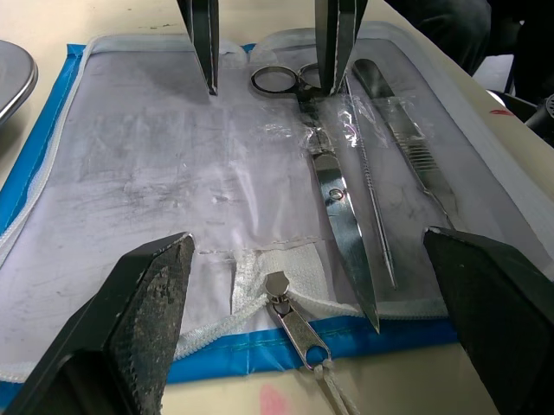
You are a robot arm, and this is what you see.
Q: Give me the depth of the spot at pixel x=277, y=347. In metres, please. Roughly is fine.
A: 0.09
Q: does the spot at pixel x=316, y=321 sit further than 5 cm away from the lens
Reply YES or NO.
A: YES
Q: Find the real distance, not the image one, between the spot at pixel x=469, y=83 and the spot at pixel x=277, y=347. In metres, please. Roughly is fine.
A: 0.16
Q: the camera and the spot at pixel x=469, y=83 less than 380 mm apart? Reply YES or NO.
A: YES
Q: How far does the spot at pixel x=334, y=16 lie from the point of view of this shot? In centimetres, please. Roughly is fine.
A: 13
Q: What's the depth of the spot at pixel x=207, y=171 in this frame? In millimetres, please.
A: 123
